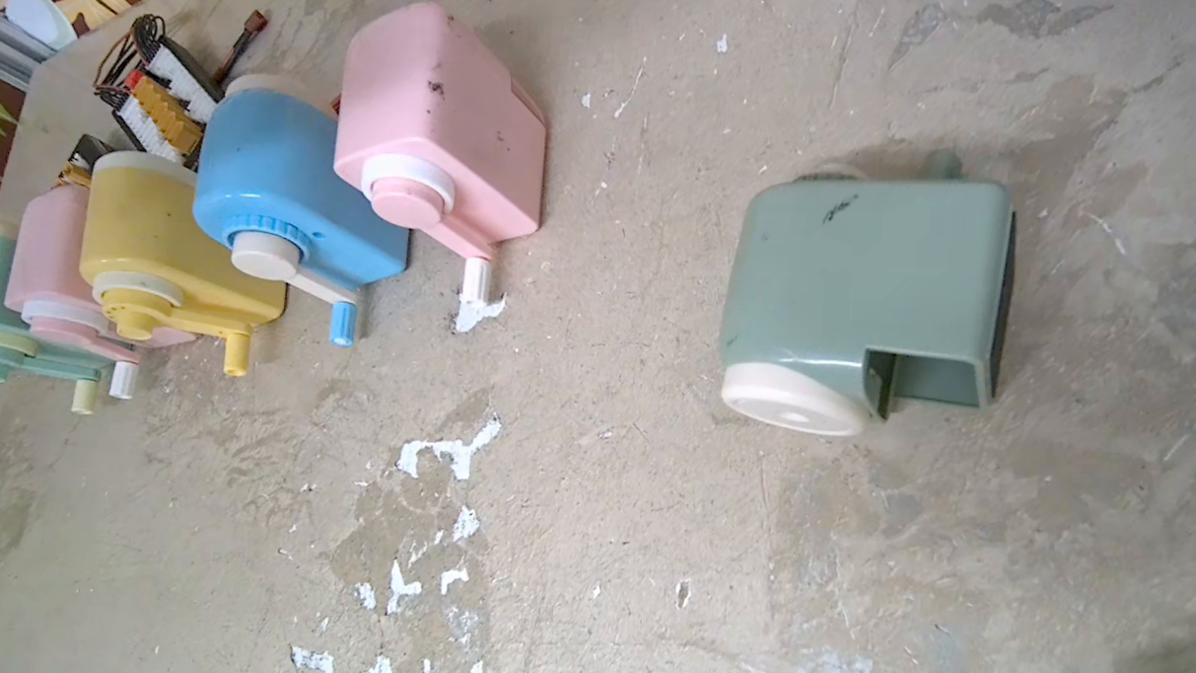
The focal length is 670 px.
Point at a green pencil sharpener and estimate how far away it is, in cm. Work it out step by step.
Position in the image: (869, 307)
Opposite edges: (725, 307), (1008, 307)
Size in the image = 1008 − 725 = 283 px
True size ≈ 8.0 cm
Distance from the camera = focal length × true size ÷ size in the image = 670 × 8.0 ÷ 283 = 18.9 cm
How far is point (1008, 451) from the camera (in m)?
0.22
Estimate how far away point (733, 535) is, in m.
0.25
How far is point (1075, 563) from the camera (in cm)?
20.3
